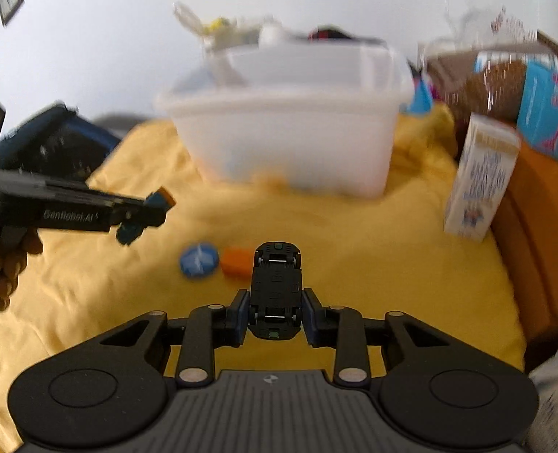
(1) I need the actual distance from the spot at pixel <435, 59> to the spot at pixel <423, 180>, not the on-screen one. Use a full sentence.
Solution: From the spot at pixel <435, 59> to the spot at pixel <423, 180> it is 9.5 in.
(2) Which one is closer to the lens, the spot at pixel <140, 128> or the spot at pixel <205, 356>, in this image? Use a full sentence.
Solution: Of the spot at pixel <205, 356> and the spot at pixel <140, 128>, the one nearer the lens is the spot at pixel <205, 356>.
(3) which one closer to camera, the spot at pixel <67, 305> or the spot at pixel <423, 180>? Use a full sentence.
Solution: Comparing the spot at pixel <67, 305> and the spot at pixel <423, 180>, the smaller distance from the camera belongs to the spot at pixel <67, 305>.
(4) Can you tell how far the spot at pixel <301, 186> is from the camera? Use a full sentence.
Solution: The camera is separated from the spot at pixel <301, 186> by 11.9 in.
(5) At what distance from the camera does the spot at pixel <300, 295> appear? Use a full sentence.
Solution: The distance between the lens and the spot at pixel <300, 295> is 4.8 in.
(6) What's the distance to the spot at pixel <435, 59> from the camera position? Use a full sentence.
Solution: The picture puts the spot at pixel <435, 59> at a depth of 13.0 in.
